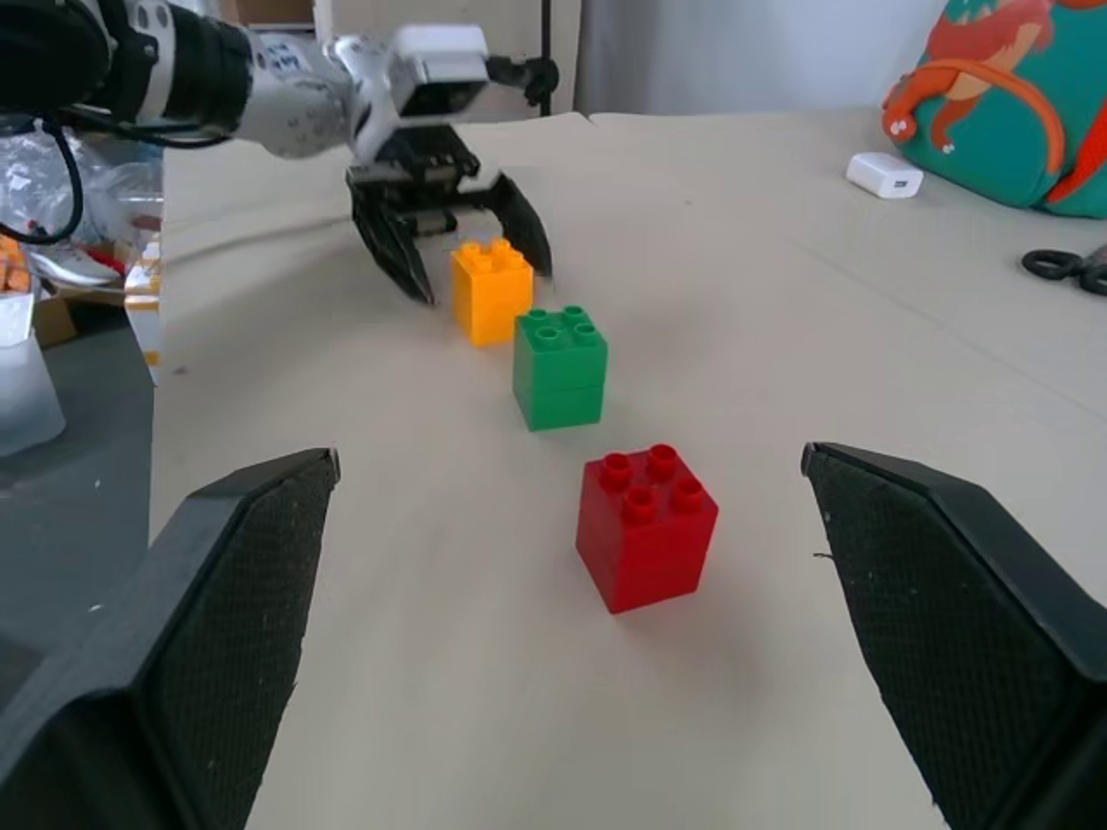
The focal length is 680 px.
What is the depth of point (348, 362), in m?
0.32
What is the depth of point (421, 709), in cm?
18.4
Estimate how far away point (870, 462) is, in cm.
8.8
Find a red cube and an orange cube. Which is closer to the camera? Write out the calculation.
Red cube: at (647, 514), depth ≈ 19.2 cm
Orange cube: at (493, 277), depth ≈ 32.1 cm
Depths: 19.2 < 32.1
Answer: red cube
